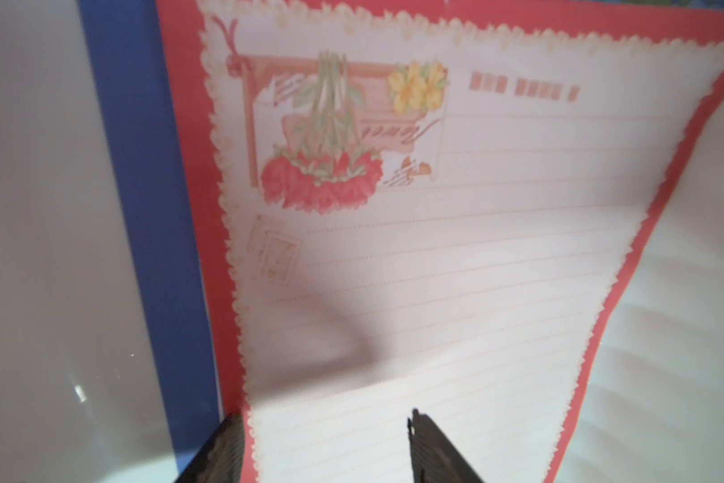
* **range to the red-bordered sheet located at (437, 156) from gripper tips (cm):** 8.4
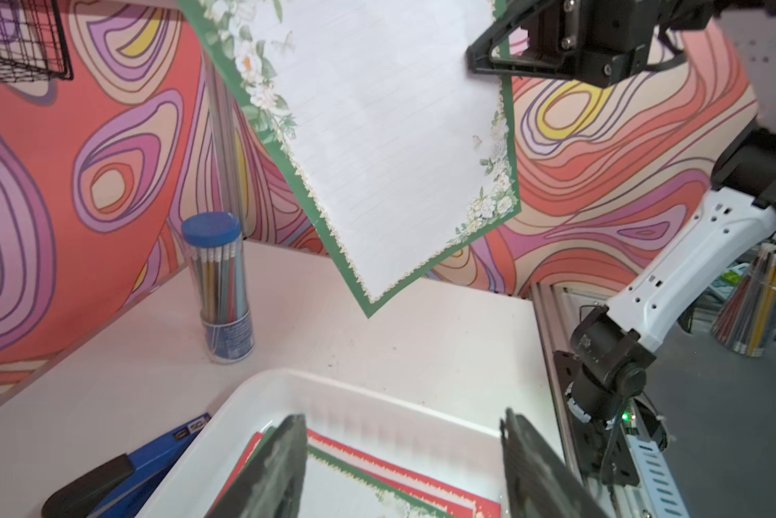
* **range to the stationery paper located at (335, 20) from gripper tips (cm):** 18.5
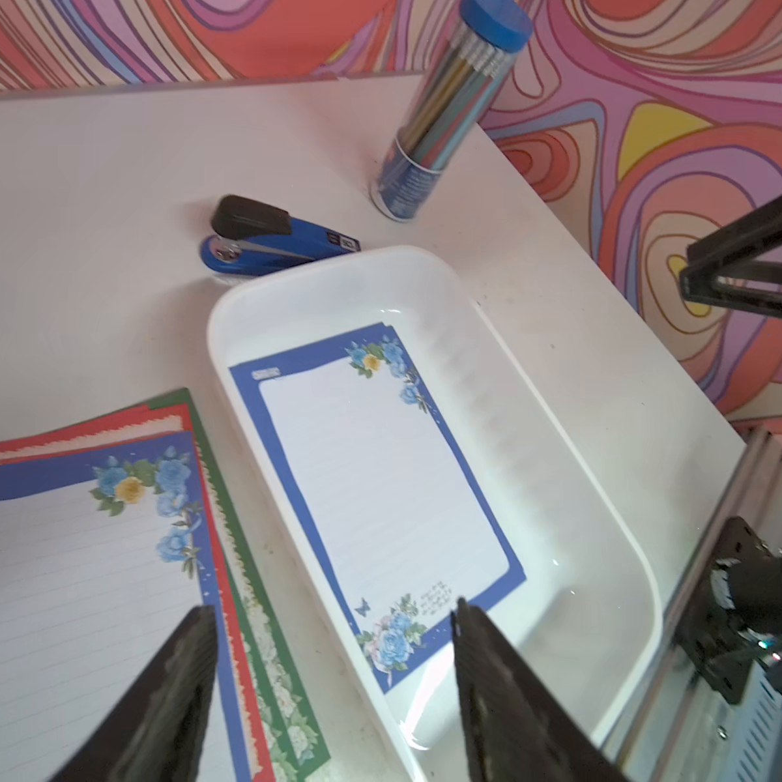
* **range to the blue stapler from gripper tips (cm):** 34.2
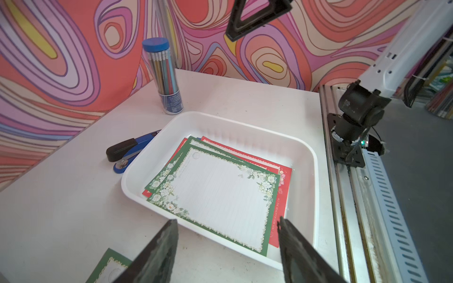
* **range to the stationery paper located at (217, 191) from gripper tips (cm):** 26.5
